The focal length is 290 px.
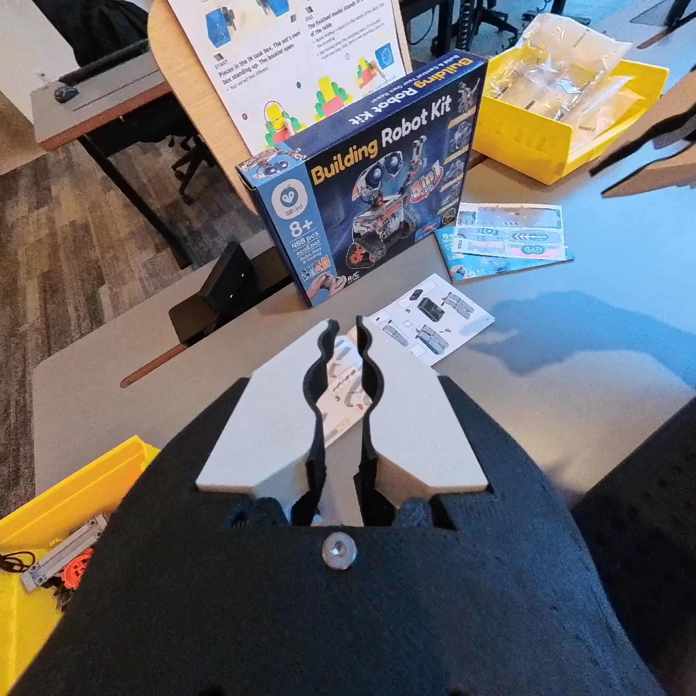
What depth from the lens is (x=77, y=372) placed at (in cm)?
53.3

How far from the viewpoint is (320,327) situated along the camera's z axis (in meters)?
0.123

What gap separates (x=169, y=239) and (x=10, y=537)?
1.870m

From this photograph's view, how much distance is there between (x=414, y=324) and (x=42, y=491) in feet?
1.989

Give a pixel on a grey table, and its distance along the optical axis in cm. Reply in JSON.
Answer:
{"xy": [564, 414], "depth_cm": 35.1}

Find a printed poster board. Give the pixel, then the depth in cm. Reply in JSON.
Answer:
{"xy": [301, 56], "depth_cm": 36.9}

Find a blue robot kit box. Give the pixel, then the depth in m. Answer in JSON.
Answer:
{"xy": [376, 181], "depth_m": 0.381}

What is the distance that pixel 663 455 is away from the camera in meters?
0.298

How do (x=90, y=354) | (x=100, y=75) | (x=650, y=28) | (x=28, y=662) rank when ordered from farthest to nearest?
(x=100, y=75)
(x=650, y=28)
(x=90, y=354)
(x=28, y=662)

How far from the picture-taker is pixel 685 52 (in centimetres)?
63.0

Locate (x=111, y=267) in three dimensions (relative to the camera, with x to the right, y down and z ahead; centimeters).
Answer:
(-153.5, -52.4, 189.8)

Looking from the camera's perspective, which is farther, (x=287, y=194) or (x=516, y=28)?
(x=516, y=28)

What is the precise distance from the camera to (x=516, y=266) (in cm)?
46.3

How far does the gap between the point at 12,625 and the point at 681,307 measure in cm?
86.6

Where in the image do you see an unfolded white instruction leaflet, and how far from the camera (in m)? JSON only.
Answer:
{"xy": [433, 324], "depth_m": 0.443}

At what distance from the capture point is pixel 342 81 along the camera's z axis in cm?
40.7

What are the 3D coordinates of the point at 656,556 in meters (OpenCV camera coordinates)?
(0.278, 0.188, 0.263)

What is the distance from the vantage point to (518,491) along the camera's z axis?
63 millimetres

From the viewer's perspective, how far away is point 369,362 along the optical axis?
0.335ft

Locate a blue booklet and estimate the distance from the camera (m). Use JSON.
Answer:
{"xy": [479, 268], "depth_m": 0.474}

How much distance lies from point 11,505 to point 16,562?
141.2 centimetres
